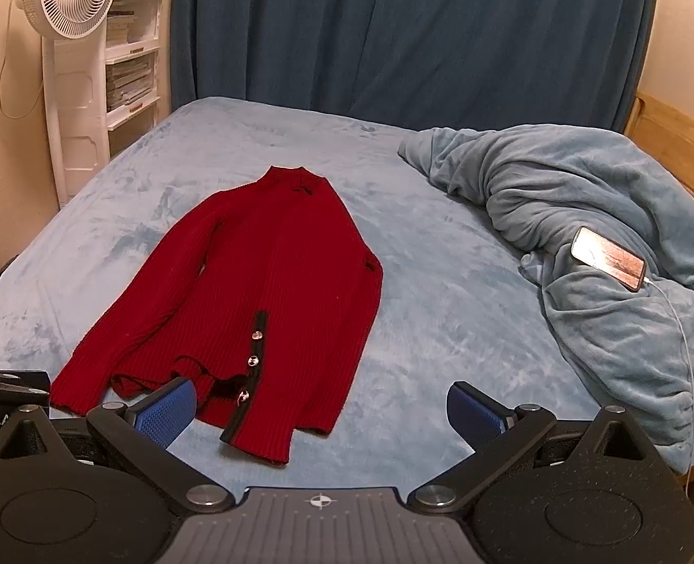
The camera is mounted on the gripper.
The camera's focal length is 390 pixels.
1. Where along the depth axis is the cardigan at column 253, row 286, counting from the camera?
22.0 inches
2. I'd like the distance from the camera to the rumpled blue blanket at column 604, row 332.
21.5 inches
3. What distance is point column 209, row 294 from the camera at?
20.8 inches
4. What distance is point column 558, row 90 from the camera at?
52.8 inches
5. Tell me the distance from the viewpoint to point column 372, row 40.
50.9 inches
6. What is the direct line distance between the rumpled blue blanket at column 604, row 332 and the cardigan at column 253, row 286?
22.6 inches
